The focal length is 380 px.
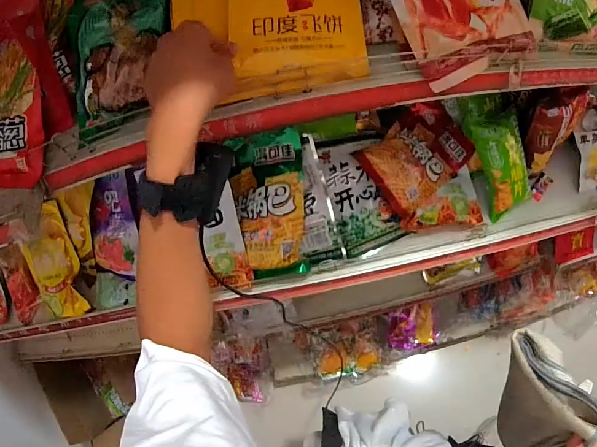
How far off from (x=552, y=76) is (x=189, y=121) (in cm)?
41.1

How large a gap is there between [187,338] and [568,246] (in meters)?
0.926

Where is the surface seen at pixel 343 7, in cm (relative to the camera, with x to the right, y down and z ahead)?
(3.6, -22.6, 35.0)

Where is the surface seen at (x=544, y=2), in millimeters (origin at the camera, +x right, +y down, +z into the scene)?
(273, -266, 320)

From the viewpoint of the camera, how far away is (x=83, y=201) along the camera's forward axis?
55.5 centimetres

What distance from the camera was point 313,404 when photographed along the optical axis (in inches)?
49.59

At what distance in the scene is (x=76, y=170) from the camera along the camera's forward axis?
0.377 m

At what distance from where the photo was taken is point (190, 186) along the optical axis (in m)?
0.284

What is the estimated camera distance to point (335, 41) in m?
0.350

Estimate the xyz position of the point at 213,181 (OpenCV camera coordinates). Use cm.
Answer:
(-7.6, -3.6, 32.9)

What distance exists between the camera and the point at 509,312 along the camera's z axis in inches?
43.06

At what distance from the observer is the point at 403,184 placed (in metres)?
0.594

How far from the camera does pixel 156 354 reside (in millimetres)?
289

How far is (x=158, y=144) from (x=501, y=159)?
0.509m

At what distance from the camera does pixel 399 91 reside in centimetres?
36.4
